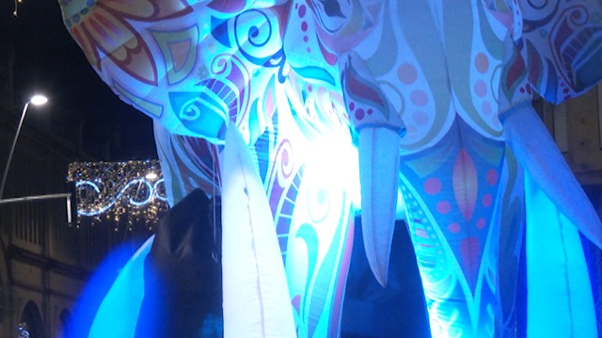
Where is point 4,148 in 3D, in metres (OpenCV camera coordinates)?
(-10.84, -0.76, 58.60)

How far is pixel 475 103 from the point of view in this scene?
8.95 m

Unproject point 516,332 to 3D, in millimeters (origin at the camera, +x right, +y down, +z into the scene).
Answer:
(1296, 983, 9661)

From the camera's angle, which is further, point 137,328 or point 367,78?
point 137,328

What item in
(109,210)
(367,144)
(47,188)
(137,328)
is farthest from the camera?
(47,188)

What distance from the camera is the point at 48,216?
6512 centimetres

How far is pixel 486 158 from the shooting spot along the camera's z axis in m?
8.90

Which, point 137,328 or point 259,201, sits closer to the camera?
point 259,201

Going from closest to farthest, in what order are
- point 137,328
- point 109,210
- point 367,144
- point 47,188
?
point 367,144 → point 137,328 → point 109,210 → point 47,188

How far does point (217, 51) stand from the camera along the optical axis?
10.0 meters

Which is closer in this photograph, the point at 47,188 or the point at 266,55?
the point at 266,55

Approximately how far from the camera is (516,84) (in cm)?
943

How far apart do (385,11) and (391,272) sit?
8.79 ft

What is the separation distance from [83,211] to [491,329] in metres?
28.6

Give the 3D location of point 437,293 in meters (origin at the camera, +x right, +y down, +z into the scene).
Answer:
(0.75, 0.68, 8.83)

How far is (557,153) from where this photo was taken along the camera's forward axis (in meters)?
9.24

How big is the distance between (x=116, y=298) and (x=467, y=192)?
158 inches

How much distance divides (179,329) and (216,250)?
624 millimetres

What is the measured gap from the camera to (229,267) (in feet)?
30.1

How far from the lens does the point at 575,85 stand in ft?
32.8

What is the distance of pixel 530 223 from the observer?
9.25 meters

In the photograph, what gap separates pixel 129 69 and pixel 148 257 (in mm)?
2156

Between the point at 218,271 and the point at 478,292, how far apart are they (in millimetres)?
3088
